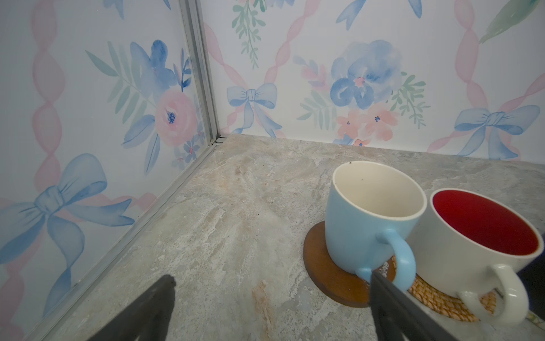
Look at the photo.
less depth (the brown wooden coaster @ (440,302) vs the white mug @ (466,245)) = white mug
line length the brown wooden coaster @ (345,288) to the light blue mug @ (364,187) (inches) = 4.3
